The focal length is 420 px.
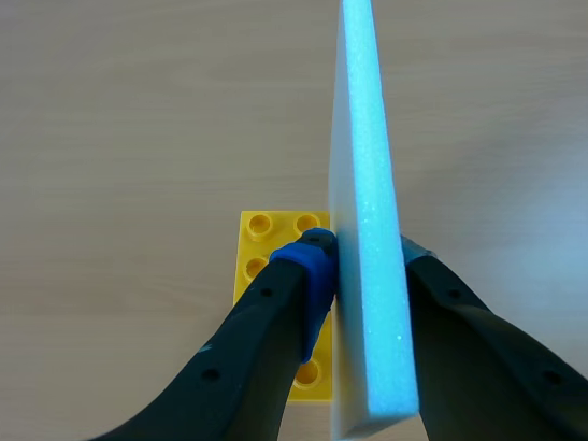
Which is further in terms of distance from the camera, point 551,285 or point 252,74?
point 252,74

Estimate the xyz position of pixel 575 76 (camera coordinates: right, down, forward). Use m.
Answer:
(0.153, -0.078, 0.221)

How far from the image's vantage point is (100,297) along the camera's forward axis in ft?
0.721

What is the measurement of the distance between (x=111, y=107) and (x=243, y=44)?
0.096 metres

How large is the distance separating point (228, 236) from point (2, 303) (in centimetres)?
12.8

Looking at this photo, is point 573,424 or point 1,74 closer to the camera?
point 573,424

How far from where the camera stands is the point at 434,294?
89mm

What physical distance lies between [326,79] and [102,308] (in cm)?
17.8

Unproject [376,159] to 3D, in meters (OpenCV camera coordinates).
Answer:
(0.017, -0.012, 0.085)

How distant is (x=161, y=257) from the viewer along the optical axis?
0.223m

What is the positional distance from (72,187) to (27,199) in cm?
3.0

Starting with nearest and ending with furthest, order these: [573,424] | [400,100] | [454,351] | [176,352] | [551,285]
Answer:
1. [573,424]
2. [454,351]
3. [551,285]
4. [176,352]
5. [400,100]

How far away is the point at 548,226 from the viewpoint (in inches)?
7.38

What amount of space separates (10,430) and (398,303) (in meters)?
0.212

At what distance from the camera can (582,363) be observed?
0.525ft

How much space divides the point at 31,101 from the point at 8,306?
15.1cm

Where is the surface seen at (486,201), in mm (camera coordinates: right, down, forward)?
(93, -9, 199)

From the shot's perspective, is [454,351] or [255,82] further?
[255,82]

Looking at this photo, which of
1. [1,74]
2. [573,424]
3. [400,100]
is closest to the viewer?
[573,424]

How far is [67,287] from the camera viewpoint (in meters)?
0.226

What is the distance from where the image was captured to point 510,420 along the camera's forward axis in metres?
0.064

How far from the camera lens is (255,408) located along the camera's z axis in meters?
0.070

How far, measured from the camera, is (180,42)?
29.9cm
